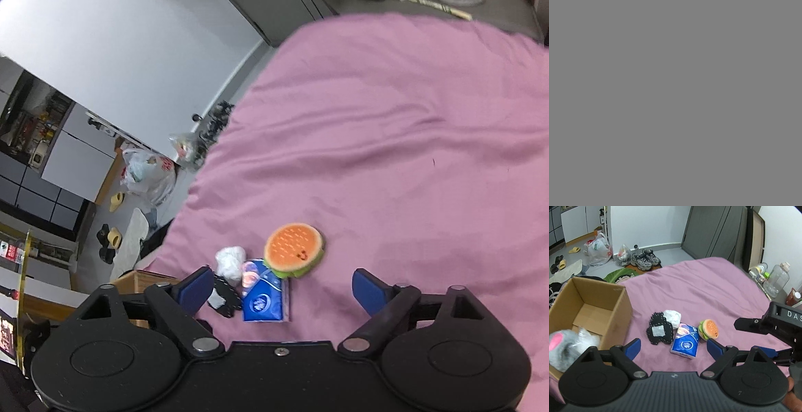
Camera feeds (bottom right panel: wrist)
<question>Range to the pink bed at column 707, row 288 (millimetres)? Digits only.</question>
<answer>355</answer>
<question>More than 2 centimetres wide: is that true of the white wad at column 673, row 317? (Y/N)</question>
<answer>Y</answer>
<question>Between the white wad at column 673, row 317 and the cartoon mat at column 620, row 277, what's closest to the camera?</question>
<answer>white wad</answer>
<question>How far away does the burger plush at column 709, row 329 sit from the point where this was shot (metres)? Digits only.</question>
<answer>0.239</answer>
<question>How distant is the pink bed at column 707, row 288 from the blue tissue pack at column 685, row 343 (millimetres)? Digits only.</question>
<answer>199</answer>
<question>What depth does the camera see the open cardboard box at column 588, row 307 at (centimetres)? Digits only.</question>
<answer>25.1</answer>
